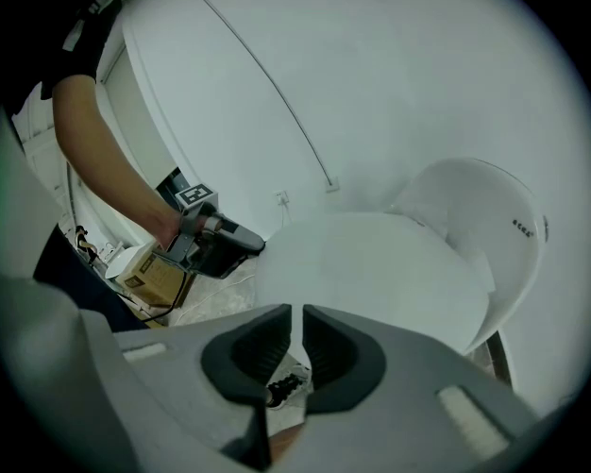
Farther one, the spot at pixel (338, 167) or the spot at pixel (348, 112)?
the spot at pixel (338, 167)
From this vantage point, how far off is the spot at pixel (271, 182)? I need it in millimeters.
895 mm
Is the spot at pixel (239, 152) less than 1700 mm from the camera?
yes
